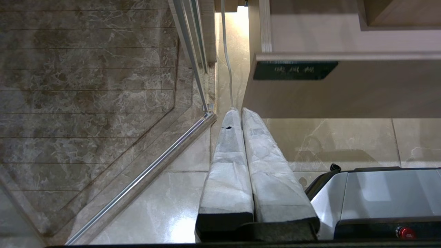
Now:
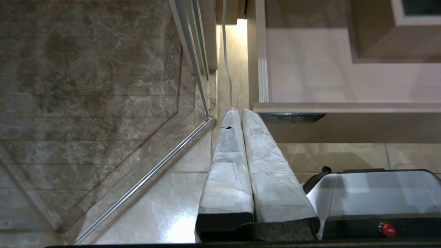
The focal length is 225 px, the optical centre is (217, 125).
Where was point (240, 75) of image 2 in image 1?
[240, 68]
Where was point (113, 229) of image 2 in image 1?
[106, 233]
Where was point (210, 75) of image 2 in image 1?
[209, 69]
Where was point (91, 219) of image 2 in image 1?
[81, 222]
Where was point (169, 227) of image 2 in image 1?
[165, 230]
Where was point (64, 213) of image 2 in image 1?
[53, 215]
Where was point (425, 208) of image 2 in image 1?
out of view
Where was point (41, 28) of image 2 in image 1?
[30, 19]
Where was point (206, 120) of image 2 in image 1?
[204, 116]
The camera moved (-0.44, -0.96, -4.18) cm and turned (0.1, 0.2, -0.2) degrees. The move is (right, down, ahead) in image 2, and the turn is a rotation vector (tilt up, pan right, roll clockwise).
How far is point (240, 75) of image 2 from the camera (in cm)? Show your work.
In image 1: (240, 68)
Lens distortion: small
With the camera's turn undone = (240, 68) rotated by (-0.1, -0.2, 0.2) degrees = (239, 69)
Parallax in y = 69 − 75 = -6 px, too small to triangulate
Estimated depth ≈ 72.1 cm
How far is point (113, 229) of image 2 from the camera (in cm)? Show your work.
In image 1: (106, 233)
Lens distortion: small
With the camera's turn undone = (106, 233) rotated by (-0.1, -0.2, 0.2) degrees = (105, 233)
Parallax in x = 105 − 113 = -8 px, too small to triangulate
Estimated depth ≈ 60.0 cm
